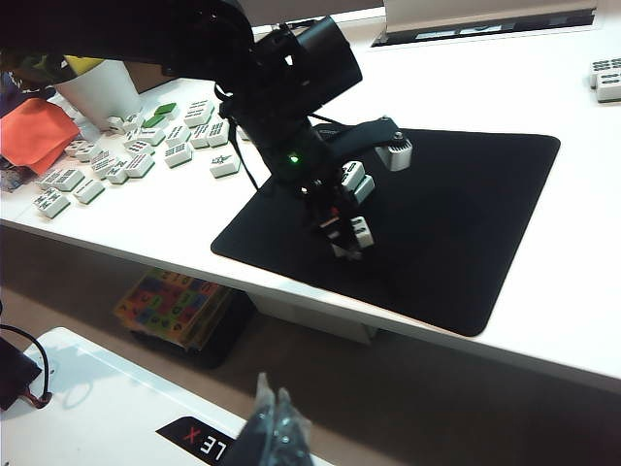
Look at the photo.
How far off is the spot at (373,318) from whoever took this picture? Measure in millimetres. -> Roughly 442 millimetres.
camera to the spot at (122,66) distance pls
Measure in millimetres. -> Roughly 1004 millimetres.
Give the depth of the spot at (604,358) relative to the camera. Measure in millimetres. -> Roughly 340 millimetres.
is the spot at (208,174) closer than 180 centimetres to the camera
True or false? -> True.
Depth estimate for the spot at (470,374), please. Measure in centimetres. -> Roughly 111.5 centimetres.
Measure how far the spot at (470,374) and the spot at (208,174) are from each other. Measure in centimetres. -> Roughly 82.1 centimetres.
